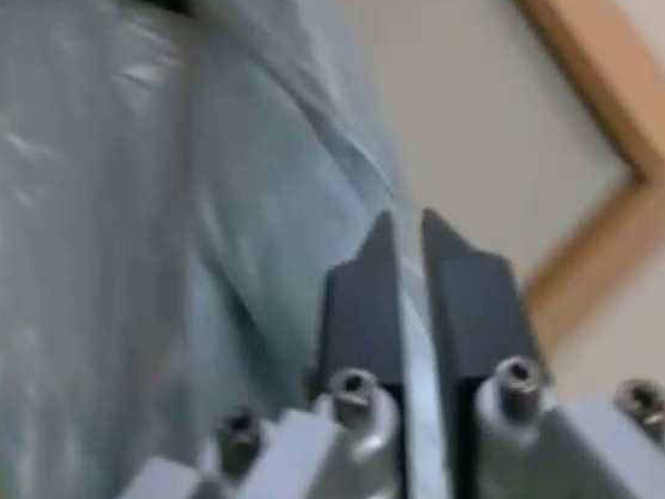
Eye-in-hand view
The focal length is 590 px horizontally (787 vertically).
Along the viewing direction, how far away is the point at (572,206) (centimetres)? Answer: 30.6 centimetres
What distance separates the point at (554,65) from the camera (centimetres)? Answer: 30.7 centimetres
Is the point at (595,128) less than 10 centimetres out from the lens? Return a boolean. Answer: false
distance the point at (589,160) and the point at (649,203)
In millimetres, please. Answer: 41 millimetres
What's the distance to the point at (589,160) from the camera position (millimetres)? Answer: 298 millimetres
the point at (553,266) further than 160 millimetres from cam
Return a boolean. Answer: true
